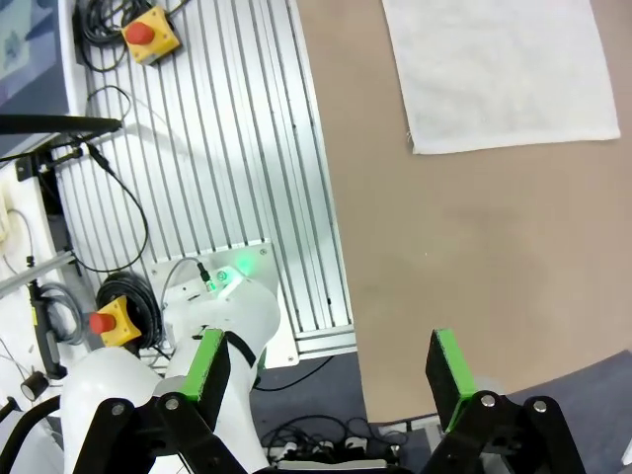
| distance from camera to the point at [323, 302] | 630 millimeters |
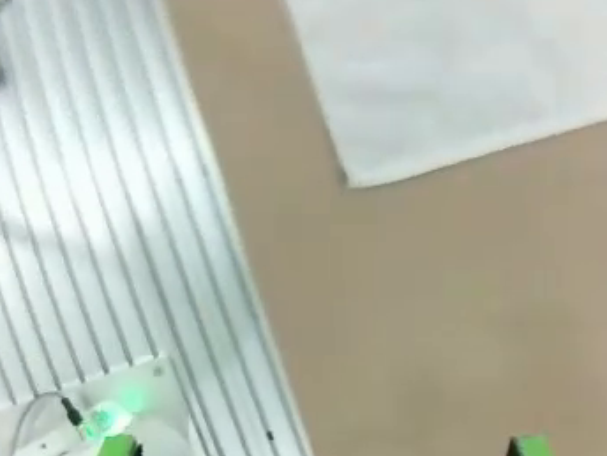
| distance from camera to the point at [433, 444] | 570 millimeters |
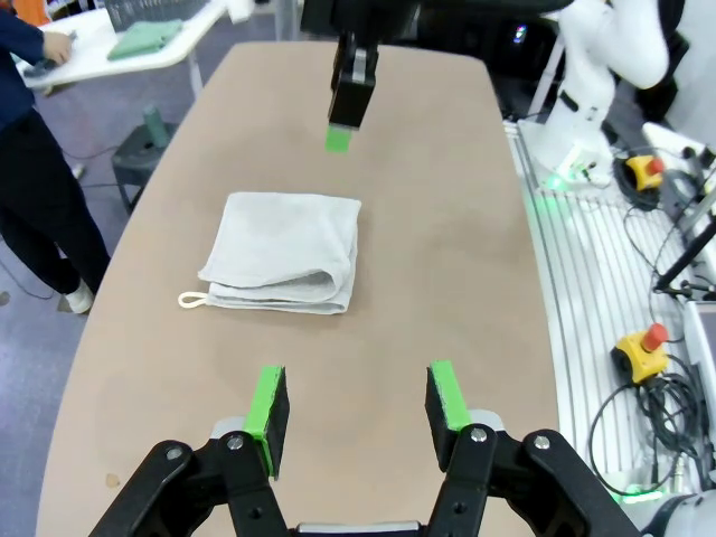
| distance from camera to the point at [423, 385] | 431 millimeters |
